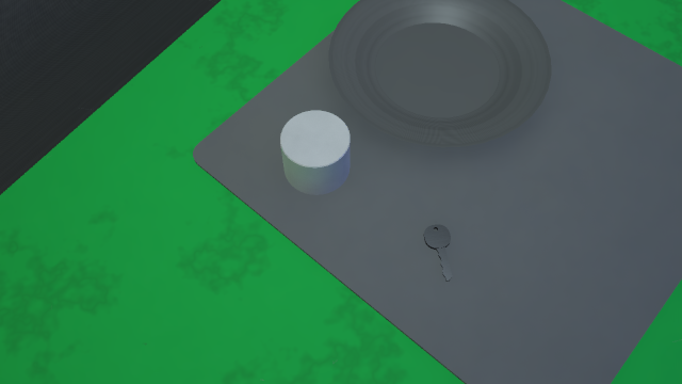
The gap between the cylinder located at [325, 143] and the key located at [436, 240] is 84mm.
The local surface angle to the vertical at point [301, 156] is 90°.
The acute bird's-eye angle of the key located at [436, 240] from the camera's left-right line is 82°.
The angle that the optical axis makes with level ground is 59°.
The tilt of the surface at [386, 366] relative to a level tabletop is 0°.
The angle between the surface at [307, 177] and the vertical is 0°.
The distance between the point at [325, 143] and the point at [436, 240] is 123mm.
